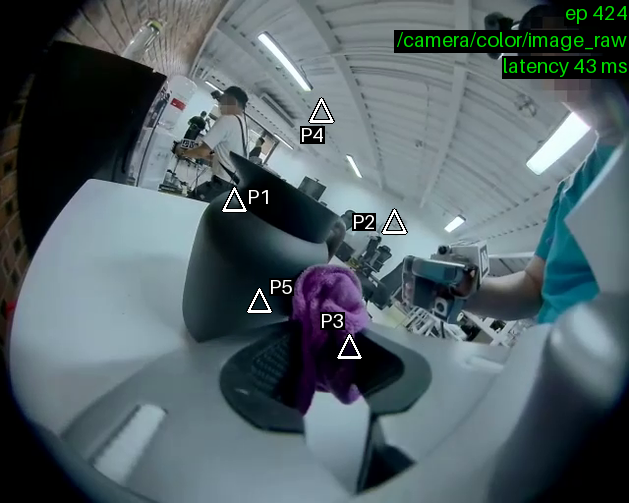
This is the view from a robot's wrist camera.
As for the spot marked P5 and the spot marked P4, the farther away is the spot marked P4.
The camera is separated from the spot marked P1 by 10.5 centimeters.
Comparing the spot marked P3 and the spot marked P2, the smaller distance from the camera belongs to the spot marked P3.
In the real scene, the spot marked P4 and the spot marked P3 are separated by 440.6 centimeters, point to point.
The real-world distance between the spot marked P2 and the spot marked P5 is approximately 522.3 centimeters.
